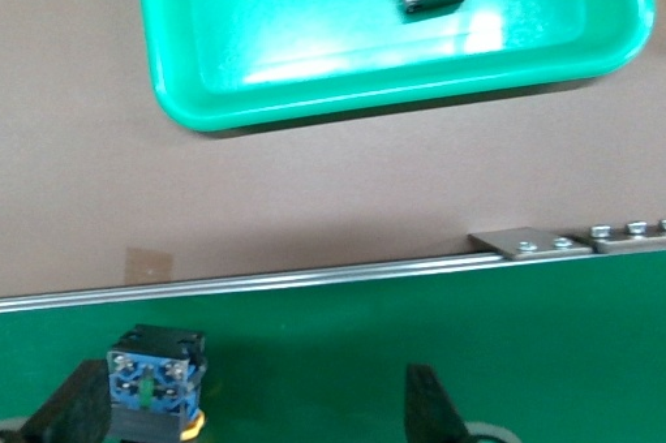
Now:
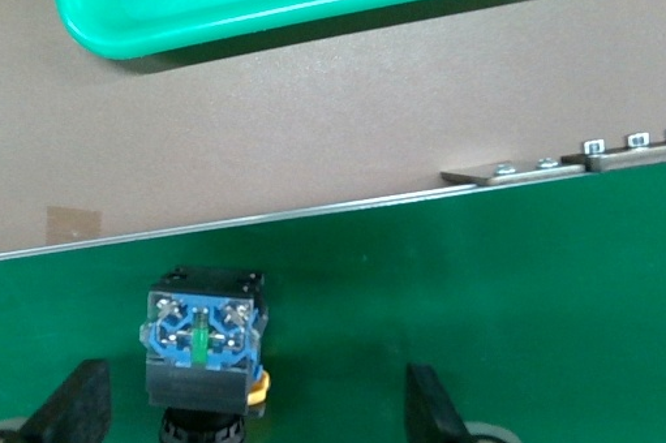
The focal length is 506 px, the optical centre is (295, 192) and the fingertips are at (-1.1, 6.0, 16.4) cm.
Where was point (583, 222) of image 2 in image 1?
[589, 294]
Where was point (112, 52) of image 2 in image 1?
[196, 125]
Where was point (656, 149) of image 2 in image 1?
[650, 239]
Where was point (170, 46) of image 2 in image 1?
[240, 123]
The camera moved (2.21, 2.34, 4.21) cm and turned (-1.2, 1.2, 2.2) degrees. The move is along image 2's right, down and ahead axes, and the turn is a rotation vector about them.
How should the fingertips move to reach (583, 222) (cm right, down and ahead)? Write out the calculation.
Match in image 1: (589, 294)
Lens distortion: small
With the camera's turn undone = (589, 294) rotated by (1.2, -1.2, -2.2) degrees = (577, 271)
Disparity in y = 271 − 222 = 49 px
Pixels from centre = 271 − 192 = 79 px
Depth = (focal length × move down − pixels from centre × move ahead) ÷ disparity = (506 × 2.34 − 79 × 4.21) ÷ 49 = (1184.04 − 332.59) ÷ 49 = 851.45 ÷ 49 = 17.4 cm
Right of the camera = (x − centre x) × depth ÷ focal length = (583 − 295) × 17.4 ÷ 506 = 9.9 cm
Down from the camera = (y − centre y) × depth ÷ focal length = (222 − 192) × 17.4 ÷ 506 = 1.0 cm
From the fingertips = (right, down, depth) − fingertips = (9.9, 1.0, 17.4) − (-1.1, 6.0, 16.4) = (11.0, -5.0, 1.0) cm
Between the fingers? no
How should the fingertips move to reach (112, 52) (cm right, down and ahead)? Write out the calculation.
Match in image 1: (196, 125)
Lens distortion: small
With the camera's turn undone = (196, 125) rotated by (1.2, -1.2, -2.2) degrees = (182, 118)
Disparity in x = 182 − 112 = 70 px
Pixels from centre = 182 − 295 = -113 px
Depth = (focal length × move right − pixels from centre × move ahead) ÷ disparity = (506 × 2.21 − (-113) × 4.21) ÷ 70 = (1118.26 − (-475.73)) ÷ 70 = 1593.99 ÷ 70 = 22.8 cm
Right of the camera = (x − centre x) × depth ÷ focal length = (112 − 295) × 22.8 ÷ 506 = -8.2 cm
Down from the camera = (y − centre y) × depth ÷ focal length = (52 − 192) × 22.8 ÷ 506 = -6.3 cm
From the fingertips = (right, down, depth) − fingertips = (-8.2, -6.3, 22.8) − (-1.1, 6.0, 16.4) = (-7.1, -12.3, 6.4) cm
Between the fingers? no
